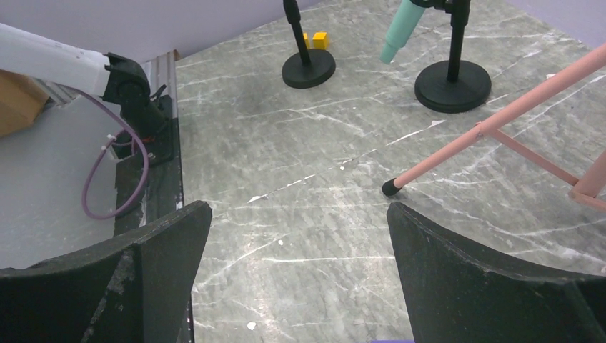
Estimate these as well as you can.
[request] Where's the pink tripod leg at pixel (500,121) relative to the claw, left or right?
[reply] I'm going with right.
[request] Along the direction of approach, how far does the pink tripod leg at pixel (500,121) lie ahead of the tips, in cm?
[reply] Approximately 12.8 cm.
